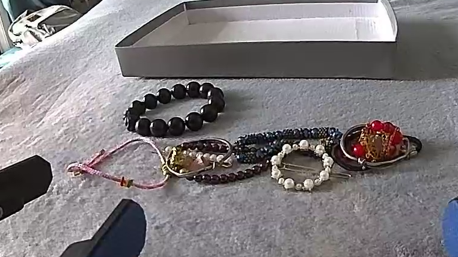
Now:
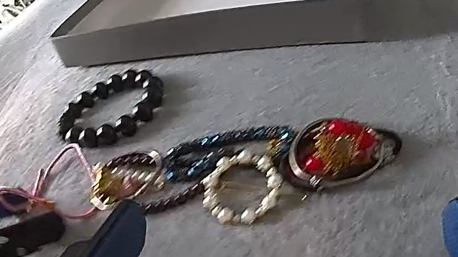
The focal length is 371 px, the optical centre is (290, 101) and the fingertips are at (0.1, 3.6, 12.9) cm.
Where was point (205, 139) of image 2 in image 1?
[267, 133]
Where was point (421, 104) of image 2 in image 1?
[435, 122]
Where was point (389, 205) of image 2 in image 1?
[415, 181]
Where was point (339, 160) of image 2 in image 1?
[377, 150]
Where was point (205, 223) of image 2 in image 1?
[271, 190]
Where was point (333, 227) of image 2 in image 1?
[374, 194]
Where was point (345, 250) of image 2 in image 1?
[384, 208]
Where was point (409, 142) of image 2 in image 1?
[427, 145]
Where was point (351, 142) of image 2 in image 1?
[386, 138]
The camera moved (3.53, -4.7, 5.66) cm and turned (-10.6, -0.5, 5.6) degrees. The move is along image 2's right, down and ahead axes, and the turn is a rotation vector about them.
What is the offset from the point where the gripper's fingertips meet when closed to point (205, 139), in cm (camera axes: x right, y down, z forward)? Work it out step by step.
Same point in image 1: (267, 133)
Lens distortion: small
With the camera's turn undone = (267, 133) rotated by (10.6, 0.5, -5.6) degrees = (270, 66)
Shift in y = 66 - 139 = -73 px
Pixels from centre = 66 - 101 = -35 px
Depth = (focal length × move down - pixels from centre × move ahead) / shift = (371 × (-4.7) - (-35) × 5.66) / (-73) = (-1743.7 - (-198.1)) / (-73) = -1545.6 / (-73) = 21.2 cm
Right of the camera = (x - centre x) × depth / focal length = (205 - 290) × 21.2 / 371 = -4.9 cm
Down from the camera = (y - centre y) × depth / focal length = (139 - 101) × 21.2 / 371 = 2.2 cm
From the fingertips = (right, down, depth) - fingertips = (-4.9, 2.2, 21.2) - (0.1, 3.6, 12.9) = (-5.0, -1.4, 8.3) cm
Would closing now pinch that exact spot? no
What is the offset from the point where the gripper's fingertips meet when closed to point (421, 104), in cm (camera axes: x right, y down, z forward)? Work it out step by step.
Same point in image 1: (435, 122)
Lens distortion: small
With the camera's turn undone = (435, 122) rotated by (10.6, 0.5, -5.6) degrees = (438, 38)
Shift in y = 38 - 104 = -66 px
Pixels from centre = 38 - 101 = -63 px
Depth = (focal length × move down - pixels from centre × move ahead) / shift = (371 × (-4.7) - (-63) × 5.66) / (-66) = (-1743.7 - (-356.58)) / (-66) = -1387.12 / (-66) = 21.0 cm
Right of the camera ≈ 7.7 cm
Down from the camera ≈ 0.1 cm
From the fingertips = (right, down, depth) - fingertips = (7.7, 0.1, 21.0) - (0.1, 3.6, 12.9) = (7.6, -3.5, 8.1) cm
Would closing now pinch that exact spot? no
